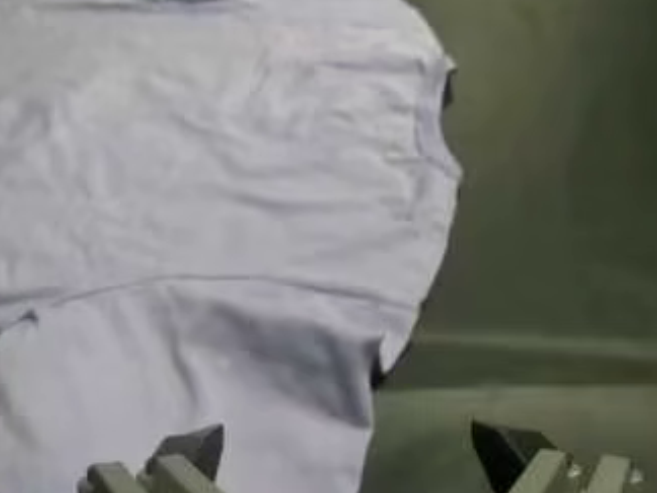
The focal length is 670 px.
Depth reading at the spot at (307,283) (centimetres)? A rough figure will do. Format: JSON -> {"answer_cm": 33}
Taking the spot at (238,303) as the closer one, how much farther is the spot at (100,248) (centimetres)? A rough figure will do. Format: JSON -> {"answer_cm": 5}
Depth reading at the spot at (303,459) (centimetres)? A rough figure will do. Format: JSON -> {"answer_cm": 26}
